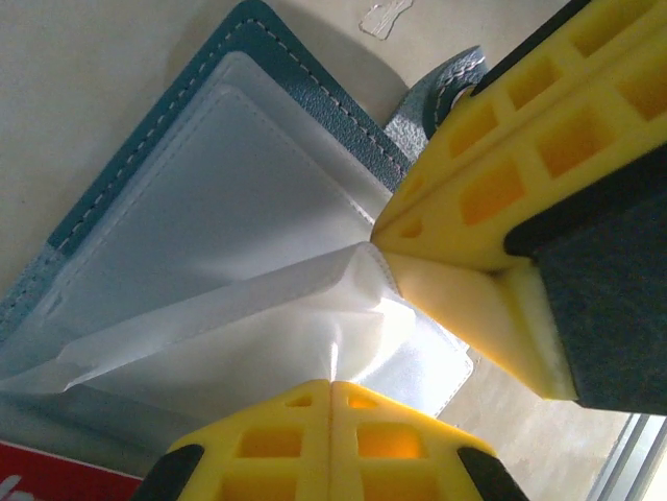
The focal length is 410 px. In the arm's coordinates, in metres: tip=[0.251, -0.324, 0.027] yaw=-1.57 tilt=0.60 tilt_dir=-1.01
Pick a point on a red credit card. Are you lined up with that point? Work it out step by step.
Red credit card: at (33, 475)
Going straight down, the gripper lands at: (306, 383)
Error right in the image ≈ -0.057 m
Error up in the image ≈ -0.004 m
Image right, in the arm's axes = (cos(yaw), sin(yaw)) = (cos(-1.57), sin(-1.57)) = (0.001, -1.000)
Image up, in the arm's axes = (-sin(yaw), cos(yaw)) = (1.000, 0.001)
Move = error right × image right + error up × image up = -0.057 × (0.001, -1.000) + (-0.004) × (1.000, 0.001) = (-0.004, 0.057) m
New position = tip + move = (0.251, -0.324) + (-0.004, 0.057) = (0.247, -0.267) m
Distance to move = √((-0.004)² + 0.057²) = 0.057 m
Lined up (within 0.02 m)? 0.057 ≥ 0.02, so no
